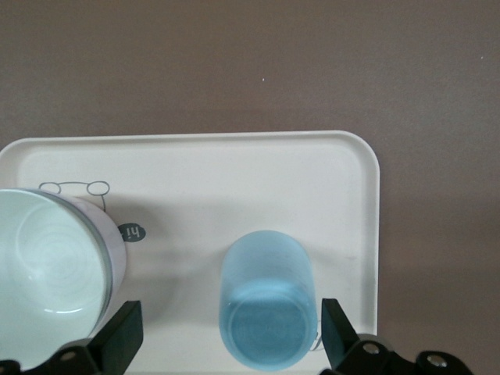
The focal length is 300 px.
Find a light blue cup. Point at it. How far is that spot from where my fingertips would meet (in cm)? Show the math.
Where the fingertips would meet: pixel (233, 305), depth ≈ 16.4 cm
Light blue cup: pixel (268, 318), depth ≈ 15.4 cm
Forward = object depth − fingertip depth = 15.4 − 16.4 = -1.0 cm
Right of the fingertips ≈ 1.8 cm
Down from the fingertips ≈ 0.3 cm
Straight-line distance = √(forward² + right² + down²) = √((-1.0)² + 1.8² + 0.3²) = 2.1 cm
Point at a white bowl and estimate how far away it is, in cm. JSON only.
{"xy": [63, 258], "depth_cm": 23.7}
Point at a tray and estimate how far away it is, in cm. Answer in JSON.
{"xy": [183, 195], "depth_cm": 24.8}
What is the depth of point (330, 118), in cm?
24.2
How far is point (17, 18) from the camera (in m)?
0.240
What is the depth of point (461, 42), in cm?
23.5
